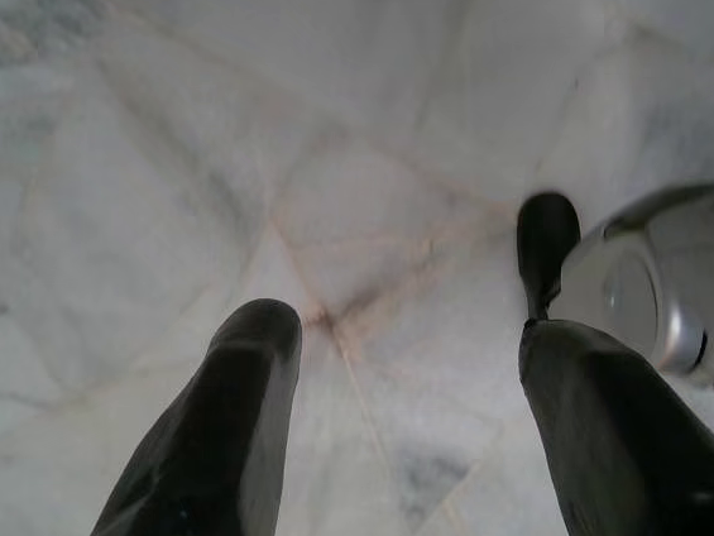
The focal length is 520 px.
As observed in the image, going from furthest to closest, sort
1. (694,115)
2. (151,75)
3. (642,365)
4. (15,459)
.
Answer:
(15,459) → (151,75) → (694,115) → (642,365)

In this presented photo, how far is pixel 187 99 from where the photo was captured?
0.663 metres

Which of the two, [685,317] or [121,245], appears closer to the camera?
[685,317]

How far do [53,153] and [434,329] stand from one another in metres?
0.560

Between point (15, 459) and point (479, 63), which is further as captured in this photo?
point (15, 459)

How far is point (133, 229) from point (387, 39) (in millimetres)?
410

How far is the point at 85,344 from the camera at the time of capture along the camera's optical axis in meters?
0.733

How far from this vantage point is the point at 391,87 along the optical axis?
629 millimetres

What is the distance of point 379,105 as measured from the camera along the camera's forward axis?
24.90 inches

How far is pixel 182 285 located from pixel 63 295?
0.595ft

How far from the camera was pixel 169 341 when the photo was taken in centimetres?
70.7

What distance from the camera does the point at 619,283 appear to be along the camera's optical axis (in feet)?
0.945

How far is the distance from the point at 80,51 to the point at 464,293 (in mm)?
587

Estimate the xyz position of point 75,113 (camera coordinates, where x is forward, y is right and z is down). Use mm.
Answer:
(689, -373, -205)

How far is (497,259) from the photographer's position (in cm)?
63.3

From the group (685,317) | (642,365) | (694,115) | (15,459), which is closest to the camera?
(642,365)

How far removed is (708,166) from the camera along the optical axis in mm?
589

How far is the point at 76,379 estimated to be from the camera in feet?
2.451

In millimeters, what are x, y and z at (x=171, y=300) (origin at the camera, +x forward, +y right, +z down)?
(699, -251, 44)

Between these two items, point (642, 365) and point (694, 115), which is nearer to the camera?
point (642, 365)

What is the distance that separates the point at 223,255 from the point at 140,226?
0.394 feet

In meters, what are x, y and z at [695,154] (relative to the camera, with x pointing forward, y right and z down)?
(0.590, 0.393, -0.131)

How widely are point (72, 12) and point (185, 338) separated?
44.8 centimetres
